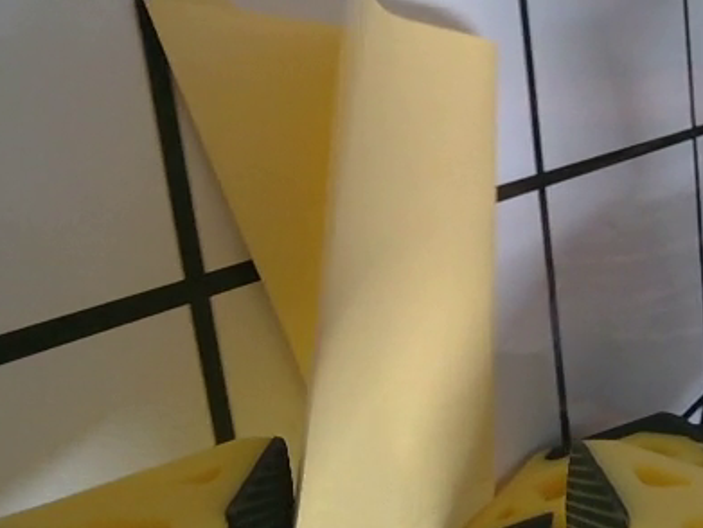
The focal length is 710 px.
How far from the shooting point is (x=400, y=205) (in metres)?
0.12

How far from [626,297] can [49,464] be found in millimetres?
169

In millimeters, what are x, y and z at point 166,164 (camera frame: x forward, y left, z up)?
(113, 29, 16)

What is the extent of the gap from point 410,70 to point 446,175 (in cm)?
2.1

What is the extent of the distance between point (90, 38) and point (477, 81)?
78 millimetres

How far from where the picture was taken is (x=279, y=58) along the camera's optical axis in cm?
12.2

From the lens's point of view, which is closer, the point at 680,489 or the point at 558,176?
the point at 680,489

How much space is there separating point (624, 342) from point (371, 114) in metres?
0.14

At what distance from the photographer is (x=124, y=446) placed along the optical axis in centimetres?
11.2

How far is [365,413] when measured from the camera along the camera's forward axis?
4.74 inches

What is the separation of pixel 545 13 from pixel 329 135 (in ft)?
0.28

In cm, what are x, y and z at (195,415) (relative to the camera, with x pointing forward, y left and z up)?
(12.0, 2.5, -2.4)

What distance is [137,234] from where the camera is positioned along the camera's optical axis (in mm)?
111

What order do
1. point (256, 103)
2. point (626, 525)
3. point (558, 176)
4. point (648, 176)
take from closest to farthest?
1. point (626, 525)
2. point (256, 103)
3. point (558, 176)
4. point (648, 176)

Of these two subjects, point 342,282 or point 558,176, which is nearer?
point 342,282

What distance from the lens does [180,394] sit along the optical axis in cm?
11.8

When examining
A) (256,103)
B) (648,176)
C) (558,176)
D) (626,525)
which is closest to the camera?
(626,525)

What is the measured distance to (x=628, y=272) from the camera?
215 mm

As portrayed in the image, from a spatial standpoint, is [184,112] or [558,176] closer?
[184,112]

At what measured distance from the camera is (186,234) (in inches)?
4.57

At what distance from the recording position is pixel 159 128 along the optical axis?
11.1 centimetres

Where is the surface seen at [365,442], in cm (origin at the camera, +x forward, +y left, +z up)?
(12.1, -0.3, -3.0)

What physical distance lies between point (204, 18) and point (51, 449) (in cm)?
6.8
